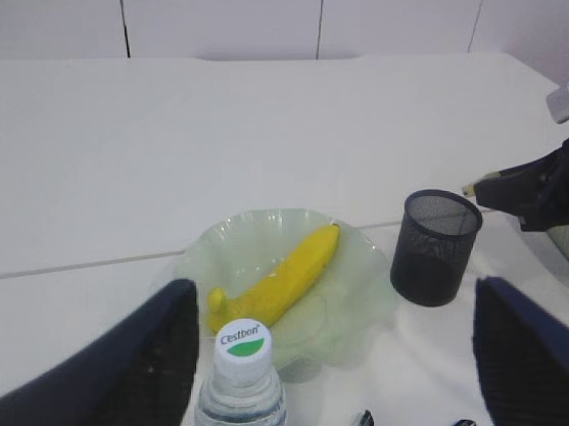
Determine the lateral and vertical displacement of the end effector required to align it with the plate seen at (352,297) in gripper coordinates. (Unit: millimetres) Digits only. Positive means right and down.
[22, 238]
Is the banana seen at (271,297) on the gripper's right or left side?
left
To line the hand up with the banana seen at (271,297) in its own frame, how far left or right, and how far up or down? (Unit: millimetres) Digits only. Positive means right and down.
[-61, 214]
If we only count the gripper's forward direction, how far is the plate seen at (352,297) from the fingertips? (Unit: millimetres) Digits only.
358
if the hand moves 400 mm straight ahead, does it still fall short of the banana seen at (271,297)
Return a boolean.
false
